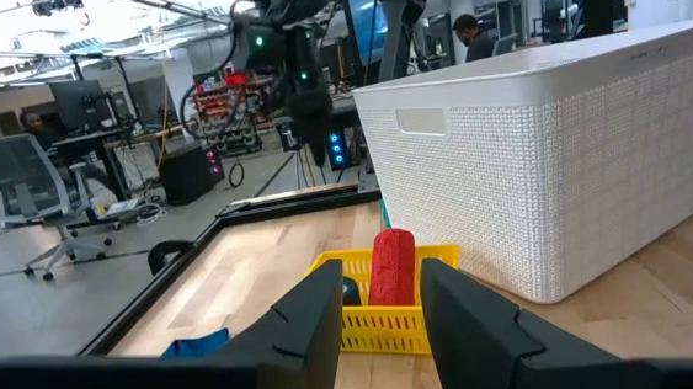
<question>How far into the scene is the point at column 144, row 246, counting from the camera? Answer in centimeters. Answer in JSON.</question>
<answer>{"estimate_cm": 337}</answer>
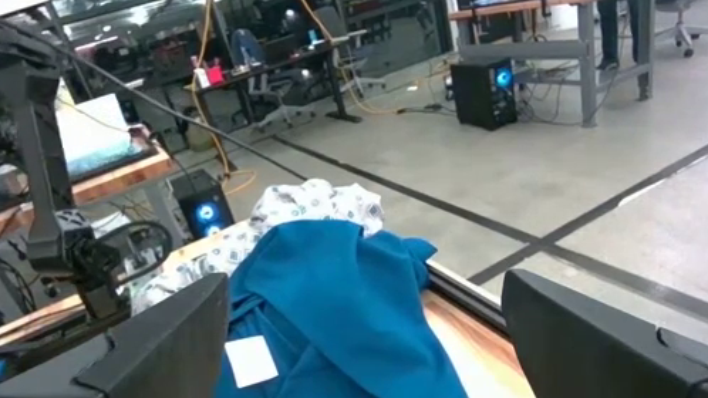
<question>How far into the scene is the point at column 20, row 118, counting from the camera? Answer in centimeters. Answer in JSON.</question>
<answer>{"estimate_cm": 57}</answer>
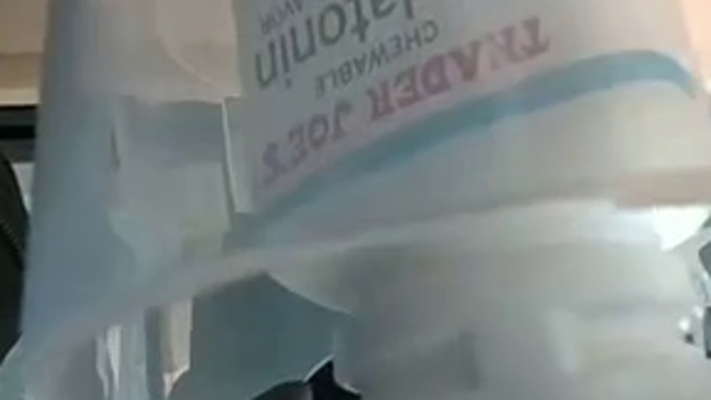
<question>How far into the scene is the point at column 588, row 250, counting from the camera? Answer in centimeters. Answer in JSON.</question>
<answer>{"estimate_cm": 8}</answer>
